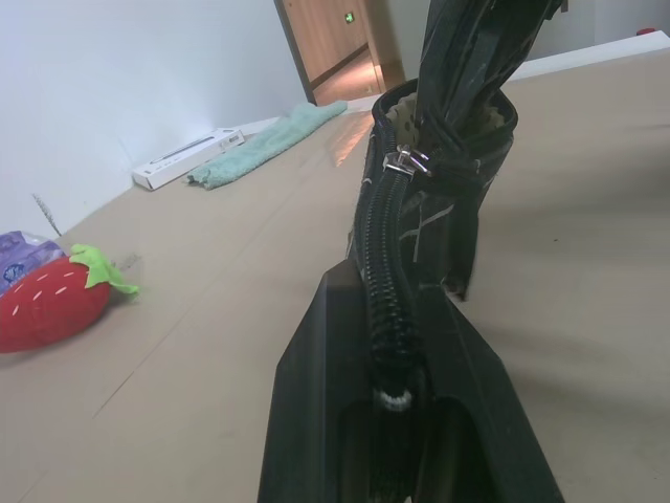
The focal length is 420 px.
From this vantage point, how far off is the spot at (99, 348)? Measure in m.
Around 0.313 m
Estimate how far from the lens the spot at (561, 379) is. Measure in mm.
Around 171 mm
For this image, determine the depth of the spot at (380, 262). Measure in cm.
Around 7.3 cm
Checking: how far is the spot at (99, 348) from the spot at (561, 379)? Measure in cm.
Around 30.8 cm
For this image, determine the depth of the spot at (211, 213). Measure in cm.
Around 47.7 cm
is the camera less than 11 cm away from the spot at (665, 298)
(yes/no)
No
